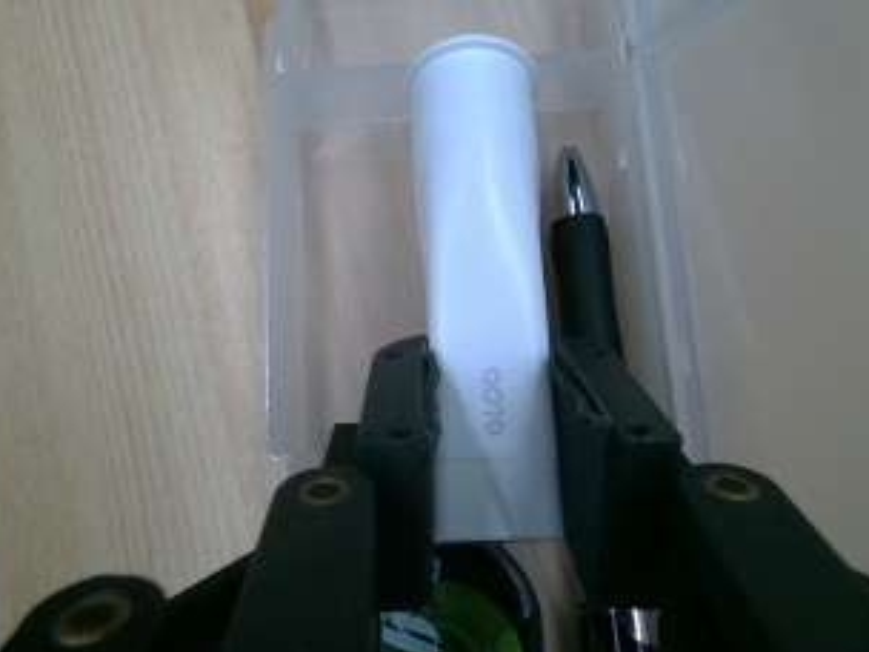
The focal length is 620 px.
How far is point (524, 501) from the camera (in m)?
0.092
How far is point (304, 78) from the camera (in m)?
0.143
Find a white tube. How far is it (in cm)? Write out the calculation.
Pixel: (473, 72)
Opposite edges: (427, 291), (541, 284)
Apparent span = √((541 - 427)² + (291 - 284)²) = 114 px
Physical span ≈ 1.9 cm
Distance = focal length · physical span / apparent span = 620 · 1.9 / 114 = 10.3 cm
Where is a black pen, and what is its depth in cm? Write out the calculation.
Pixel: (578, 230)
Opposite edges: (554, 256), (608, 249)
Apparent span = √((608 - 554)² + (256 - 249)²) = 54 px
Physical span ≈ 1.1 cm
Distance = focal length · physical span / apparent span = 620 · 1.1 / 54 = 12.6 cm
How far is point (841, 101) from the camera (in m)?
0.137
